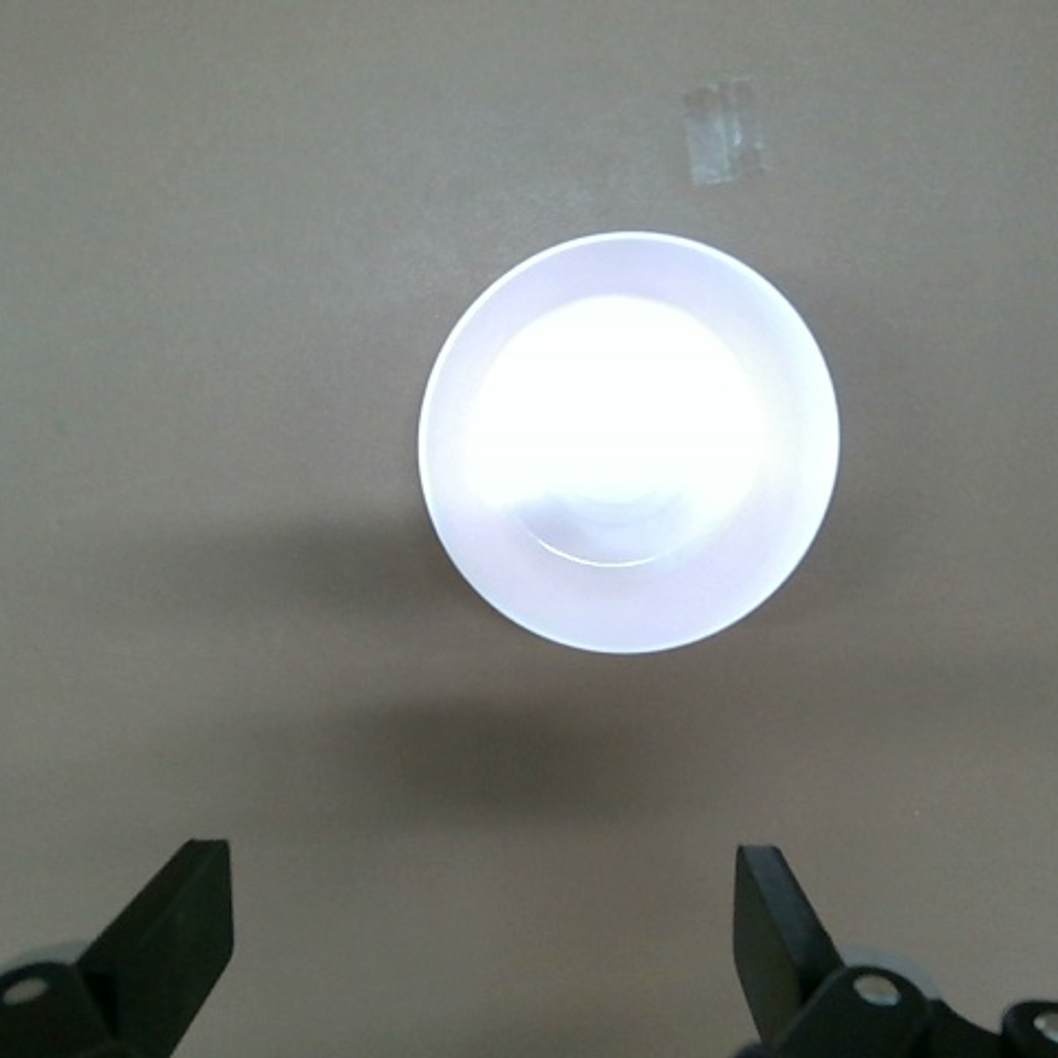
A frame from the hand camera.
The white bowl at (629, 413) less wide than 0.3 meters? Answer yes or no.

yes

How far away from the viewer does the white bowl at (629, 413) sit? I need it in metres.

0.282 meters

